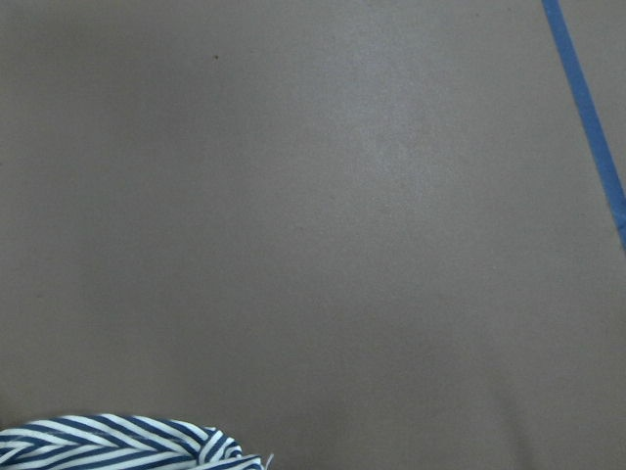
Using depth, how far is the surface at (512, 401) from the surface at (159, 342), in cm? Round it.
The vector from the surface at (512, 401) to the surface at (159, 342) has a length of 19 cm.
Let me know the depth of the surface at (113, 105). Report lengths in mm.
From the viewpoint of this photo, the surface at (113, 105) is 287 mm away.
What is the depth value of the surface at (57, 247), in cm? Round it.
Measured from the camera, the surface at (57, 247) is 26 cm away.
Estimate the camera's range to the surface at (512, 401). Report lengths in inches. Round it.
The distance from the camera to the surface at (512, 401) is 9 in.
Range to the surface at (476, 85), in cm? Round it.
The distance from the camera to the surface at (476, 85) is 28 cm.
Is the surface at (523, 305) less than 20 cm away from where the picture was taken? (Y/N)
N
